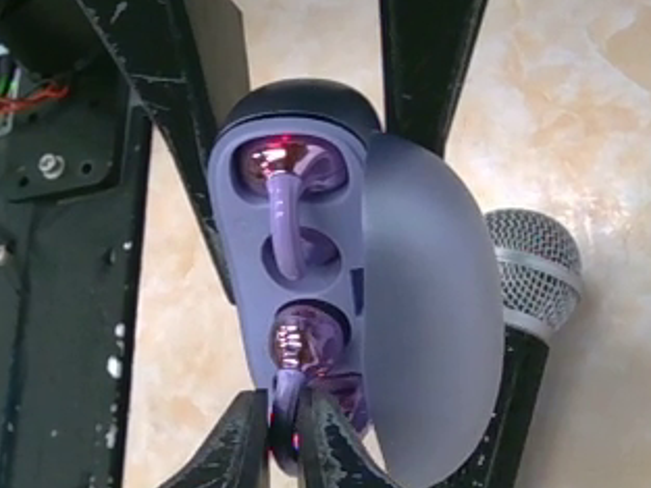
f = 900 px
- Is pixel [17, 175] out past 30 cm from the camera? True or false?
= true
